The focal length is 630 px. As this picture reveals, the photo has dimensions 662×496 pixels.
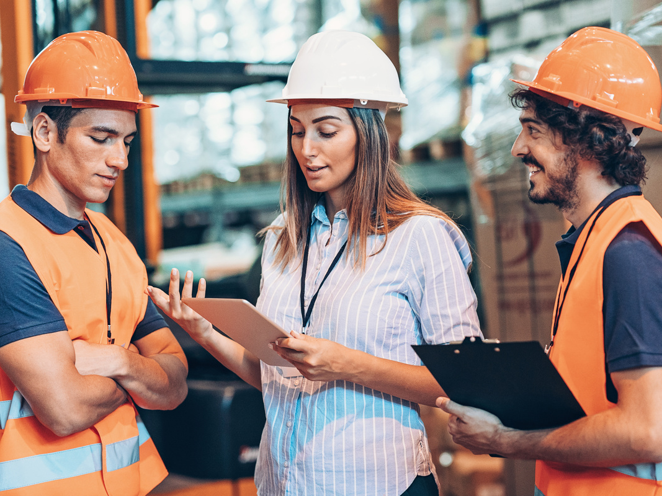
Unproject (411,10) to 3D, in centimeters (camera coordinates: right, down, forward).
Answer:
(73, -217, 571)

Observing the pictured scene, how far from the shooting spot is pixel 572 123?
1.46 m

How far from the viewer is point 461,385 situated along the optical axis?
138 cm

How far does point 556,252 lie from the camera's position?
145 inches

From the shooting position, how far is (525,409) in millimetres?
1358

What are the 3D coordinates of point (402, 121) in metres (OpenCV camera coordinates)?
(0.59, -1.04, 5.14)

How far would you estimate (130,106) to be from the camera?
5.87 feet

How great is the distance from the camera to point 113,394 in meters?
1.63

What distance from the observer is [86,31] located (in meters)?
1.77

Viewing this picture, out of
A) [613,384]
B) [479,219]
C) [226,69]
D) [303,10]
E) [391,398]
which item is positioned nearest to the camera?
[613,384]

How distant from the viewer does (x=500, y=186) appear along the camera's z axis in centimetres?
390

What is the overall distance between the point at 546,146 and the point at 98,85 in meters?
1.17

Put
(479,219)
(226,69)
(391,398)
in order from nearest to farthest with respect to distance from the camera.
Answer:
(391,398), (226,69), (479,219)

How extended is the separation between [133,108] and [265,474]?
1.09 metres

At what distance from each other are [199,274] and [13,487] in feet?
11.2

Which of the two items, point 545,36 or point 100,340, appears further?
point 545,36

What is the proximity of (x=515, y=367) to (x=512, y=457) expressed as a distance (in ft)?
0.86

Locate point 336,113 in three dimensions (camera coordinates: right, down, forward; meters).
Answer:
(0.02, -0.37, 1.71)

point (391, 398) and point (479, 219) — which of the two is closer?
point (391, 398)

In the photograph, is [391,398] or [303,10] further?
[303,10]

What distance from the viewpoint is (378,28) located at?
4937mm

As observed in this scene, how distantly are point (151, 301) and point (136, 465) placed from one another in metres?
0.56

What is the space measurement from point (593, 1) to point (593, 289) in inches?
125
